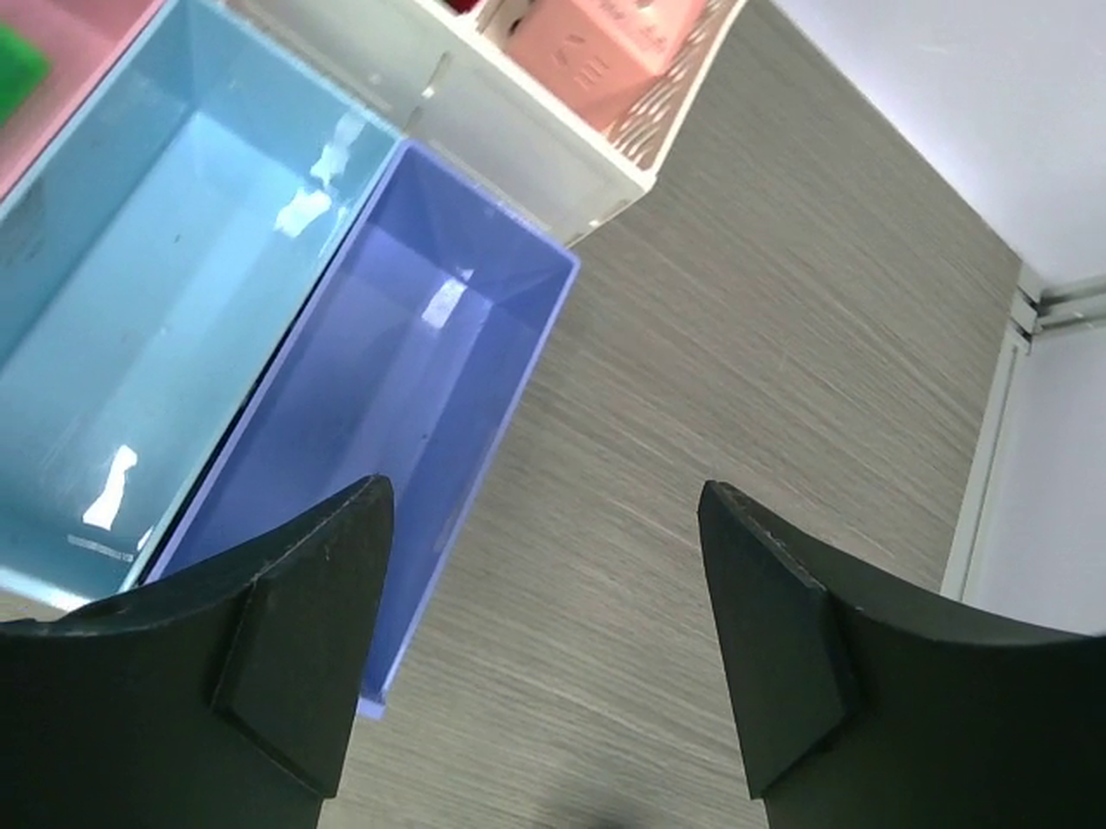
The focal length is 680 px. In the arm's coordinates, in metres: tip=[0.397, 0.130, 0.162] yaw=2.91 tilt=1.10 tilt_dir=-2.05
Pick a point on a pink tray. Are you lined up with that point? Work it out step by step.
Pink tray: at (82, 35)
Going straight down, the gripper lands at: (418, 507)
Error right in the picture ≈ -0.123 m
Error up in the picture ≈ 0.166 m
Picture right, in the arm's axes = (cos(yaw), sin(yaw)) = (cos(2.91), sin(2.91)) = (-0.973, 0.230)
Picture up, in the arm's axes = (-sin(yaw), cos(yaw)) = (-0.230, -0.973)
Move = error right · picture right + error up · picture up = -0.123 · (-0.973, 0.230) + 0.166 · (-0.230, -0.973) = (0.081, -0.190) m
New position = tip + move = (0.397, 0.130) + (0.081, -0.190) = (0.478, -0.060) m
Distance to move = √(0.081² + (-0.190)²) = 0.207 m
Lined up (within 0.02 m)? 0.207 ≥ 0.02, so no
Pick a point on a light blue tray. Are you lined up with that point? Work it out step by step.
Light blue tray: at (170, 234)
Going straight down, the gripper lands at: (418, 507)
Error right in the picture ≈ -0.090 m
Error up in the picture ≈ 0.099 m
Picture right, in the arm's axes = (cos(yaw), sin(yaw)) = (cos(2.91), sin(2.91)) = (-0.973, 0.230)
Picture up, in the arm's axes = (-sin(yaw), cos(yaw)) = (-0.230, -0.973)
Move = error right · picture right + error up · picture up = -0.090 · (-0.973, 0.230) + 0.099 · (-0.230, -0.973) = (0.065, -0.117) m
New position = tip + move = (0.397, 0.130) + (0.065, -0.117) = (0.462, 0.013) m
Distance to move = √(0.065² + (-0.117)²) = 0.134 m
Lined up (within 0.02 m)? 0.134 ≥ 0.02, so no
